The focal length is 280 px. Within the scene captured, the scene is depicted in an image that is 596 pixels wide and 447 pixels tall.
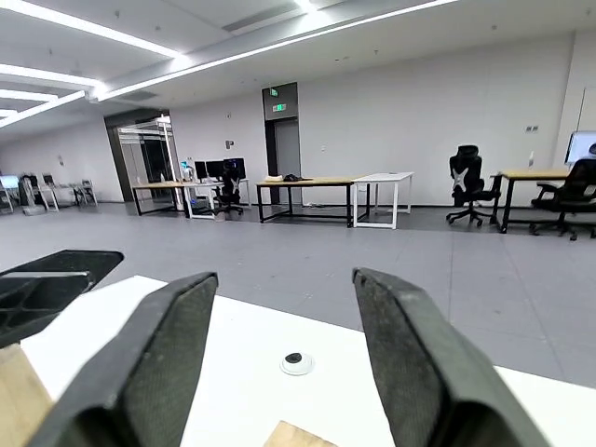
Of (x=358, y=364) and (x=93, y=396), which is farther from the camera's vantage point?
(x=358, y=364)

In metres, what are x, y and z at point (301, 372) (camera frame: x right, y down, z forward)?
(0.008, 0.181, 0.397)

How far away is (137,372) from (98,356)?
0.011 m

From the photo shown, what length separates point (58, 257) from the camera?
0.201m

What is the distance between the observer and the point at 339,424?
12.57 inches

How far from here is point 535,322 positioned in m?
1.421

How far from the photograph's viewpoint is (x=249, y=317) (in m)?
0.537

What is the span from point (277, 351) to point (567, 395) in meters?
0.366

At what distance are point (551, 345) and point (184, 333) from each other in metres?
1.743

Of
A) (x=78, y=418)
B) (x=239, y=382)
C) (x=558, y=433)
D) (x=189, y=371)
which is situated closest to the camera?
(x=78, y=418)

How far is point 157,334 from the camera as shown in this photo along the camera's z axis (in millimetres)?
65

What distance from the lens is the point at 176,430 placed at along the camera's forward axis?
0.233 ft

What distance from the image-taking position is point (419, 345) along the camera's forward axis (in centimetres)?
5.9

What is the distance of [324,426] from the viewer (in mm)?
317

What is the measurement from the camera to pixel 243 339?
0.478 meters

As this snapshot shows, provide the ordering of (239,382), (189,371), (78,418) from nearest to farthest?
(78,418), (189,371), (239,382)

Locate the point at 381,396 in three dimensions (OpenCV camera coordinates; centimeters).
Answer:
(2.4, 4.4, 8.1)

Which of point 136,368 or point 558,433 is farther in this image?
point 558,433

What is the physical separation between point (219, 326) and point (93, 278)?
354mm

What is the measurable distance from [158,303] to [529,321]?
1867 millimetres

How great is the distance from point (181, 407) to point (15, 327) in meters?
0.145

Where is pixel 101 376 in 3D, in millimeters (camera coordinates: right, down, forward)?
(-41, 28, 59)
